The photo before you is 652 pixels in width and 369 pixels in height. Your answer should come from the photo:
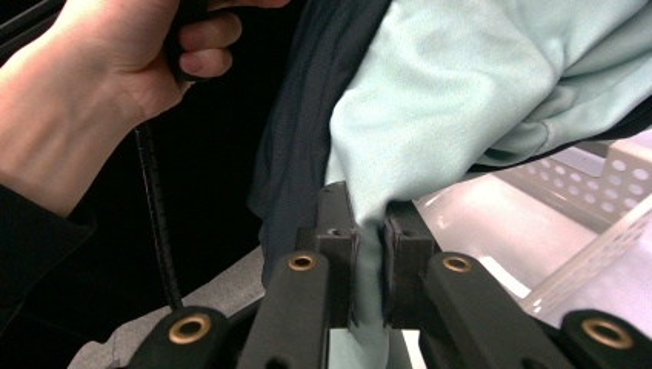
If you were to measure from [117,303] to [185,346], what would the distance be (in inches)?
47.95

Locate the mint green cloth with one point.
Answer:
[431, 100]

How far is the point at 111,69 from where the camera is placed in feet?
0.513

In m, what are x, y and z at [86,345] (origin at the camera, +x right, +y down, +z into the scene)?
(-0.812, 0.546, 1.130)

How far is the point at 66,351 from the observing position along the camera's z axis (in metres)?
1.064

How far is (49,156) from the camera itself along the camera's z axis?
0.162 m

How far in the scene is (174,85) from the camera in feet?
0.609

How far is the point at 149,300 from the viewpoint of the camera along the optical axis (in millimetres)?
1084

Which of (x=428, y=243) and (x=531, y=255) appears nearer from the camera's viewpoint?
(x=428, y=243)

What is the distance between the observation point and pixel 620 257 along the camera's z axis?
0.835 ft

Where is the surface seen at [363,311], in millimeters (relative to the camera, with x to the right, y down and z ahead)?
(9, 30, 80)

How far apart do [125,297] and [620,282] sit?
1189 mm

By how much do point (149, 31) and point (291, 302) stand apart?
0.144 metres

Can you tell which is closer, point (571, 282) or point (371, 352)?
point (371, 352)

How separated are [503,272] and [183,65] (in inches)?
11.18

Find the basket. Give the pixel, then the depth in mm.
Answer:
(592,191), 277 mm

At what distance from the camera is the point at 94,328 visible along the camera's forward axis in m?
1.052

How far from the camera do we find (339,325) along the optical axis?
78mm

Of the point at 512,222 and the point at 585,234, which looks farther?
the point at 512,222
